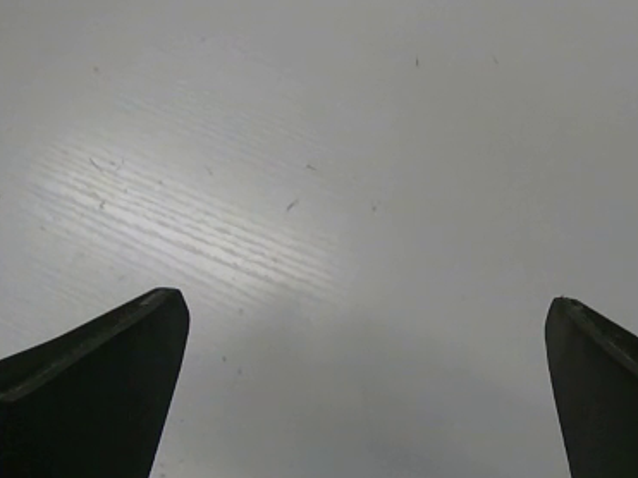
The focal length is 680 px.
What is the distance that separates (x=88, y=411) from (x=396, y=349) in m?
0.313

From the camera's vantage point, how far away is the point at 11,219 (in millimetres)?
402

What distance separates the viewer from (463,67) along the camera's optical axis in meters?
0.425

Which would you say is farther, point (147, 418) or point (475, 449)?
point (475, 449)

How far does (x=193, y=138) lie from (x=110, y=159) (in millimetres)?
49

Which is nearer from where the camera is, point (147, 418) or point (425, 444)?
point (147, 418)

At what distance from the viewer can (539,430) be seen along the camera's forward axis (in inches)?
16.01

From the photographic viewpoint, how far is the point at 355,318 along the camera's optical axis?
407mm

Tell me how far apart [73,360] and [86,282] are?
31.2 cm

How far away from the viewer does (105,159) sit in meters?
0.408

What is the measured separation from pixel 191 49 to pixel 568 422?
348 millimetres

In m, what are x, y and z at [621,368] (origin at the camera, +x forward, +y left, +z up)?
(0.099, -0.046, -0.020)

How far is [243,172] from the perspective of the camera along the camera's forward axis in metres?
0.411

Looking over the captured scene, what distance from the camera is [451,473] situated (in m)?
0.401

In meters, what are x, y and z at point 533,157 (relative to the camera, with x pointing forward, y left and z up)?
(0.423, -0.138, 0.053)

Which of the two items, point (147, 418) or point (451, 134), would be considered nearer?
point (147, 418)

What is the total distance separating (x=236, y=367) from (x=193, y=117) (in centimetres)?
15.0

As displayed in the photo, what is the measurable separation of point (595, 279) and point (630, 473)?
0.347m

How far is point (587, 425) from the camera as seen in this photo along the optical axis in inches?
4.60

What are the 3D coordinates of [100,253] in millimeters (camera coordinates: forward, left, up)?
(403, 125, -8)

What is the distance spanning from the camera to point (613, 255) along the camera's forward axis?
42.0 centimetres
